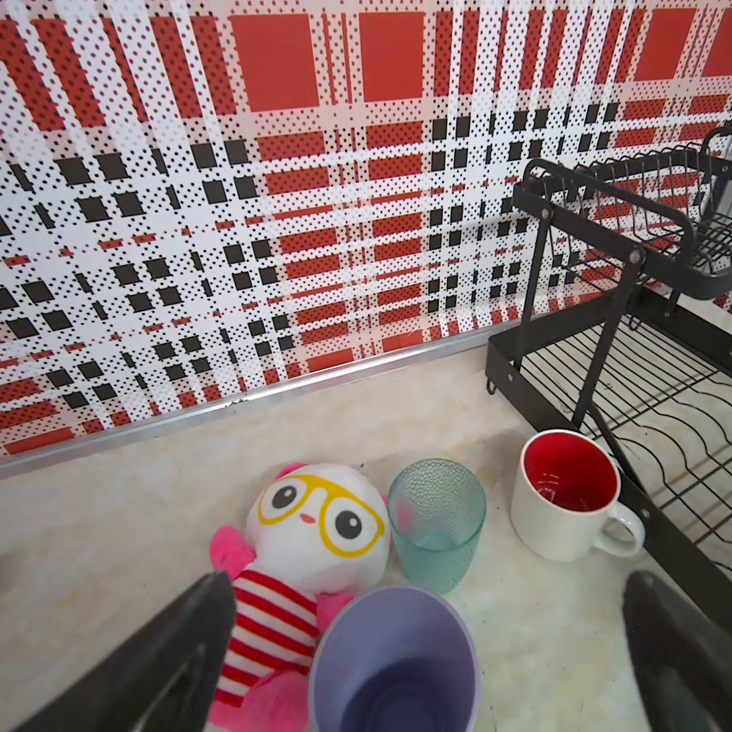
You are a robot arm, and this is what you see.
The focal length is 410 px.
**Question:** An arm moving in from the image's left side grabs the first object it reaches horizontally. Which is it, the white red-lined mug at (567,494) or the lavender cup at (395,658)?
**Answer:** the lavender cup

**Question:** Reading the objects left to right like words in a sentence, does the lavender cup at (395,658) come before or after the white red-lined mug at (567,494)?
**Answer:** before

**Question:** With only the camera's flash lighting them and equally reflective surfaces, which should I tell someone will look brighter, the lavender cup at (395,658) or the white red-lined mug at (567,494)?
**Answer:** the lavender cup

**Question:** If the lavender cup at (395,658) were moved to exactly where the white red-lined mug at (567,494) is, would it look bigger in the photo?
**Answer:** no

